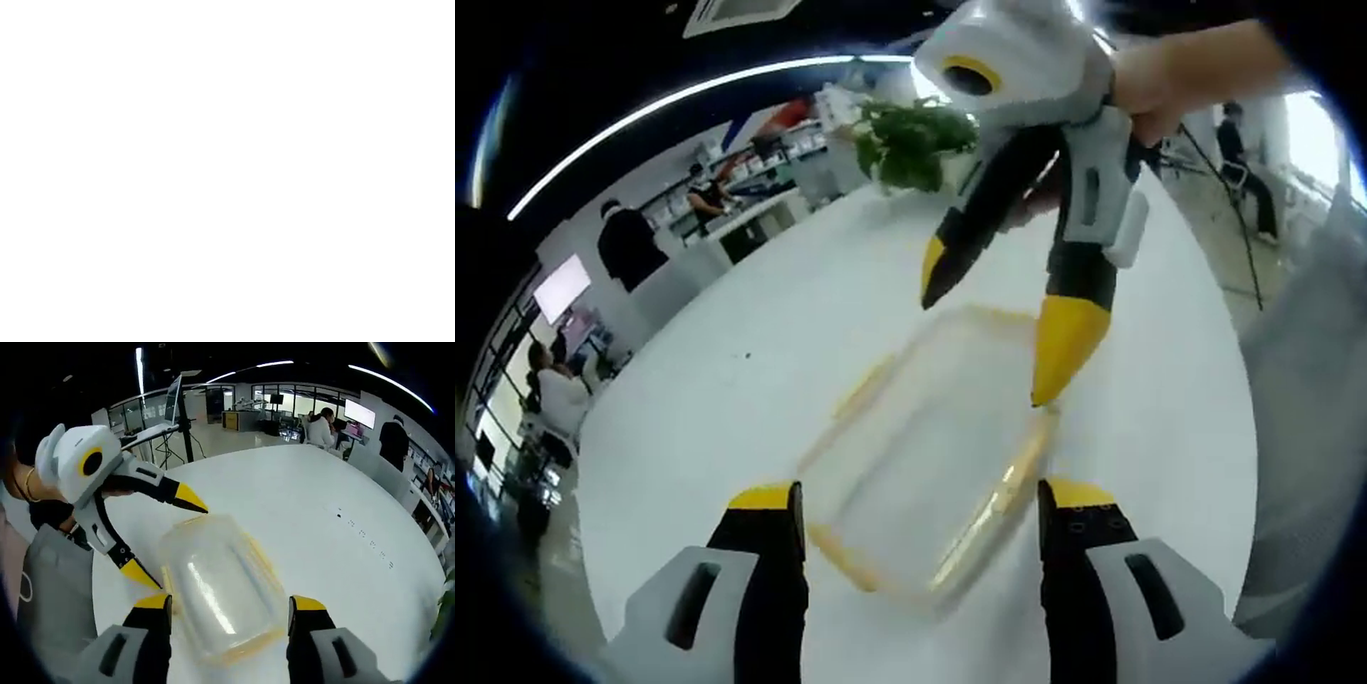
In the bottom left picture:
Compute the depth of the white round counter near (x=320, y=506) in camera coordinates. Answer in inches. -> Its depth is about 13.2 inches.
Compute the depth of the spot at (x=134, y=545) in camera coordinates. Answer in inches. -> Its depth is about 10.4 inches.
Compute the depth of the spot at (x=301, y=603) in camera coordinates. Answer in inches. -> Its depth is about 3.2 inches.
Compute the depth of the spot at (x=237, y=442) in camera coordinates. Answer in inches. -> Its depth is about 116.2 inches.
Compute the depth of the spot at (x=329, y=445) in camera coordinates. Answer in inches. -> Its depth is about 56.7 inches.
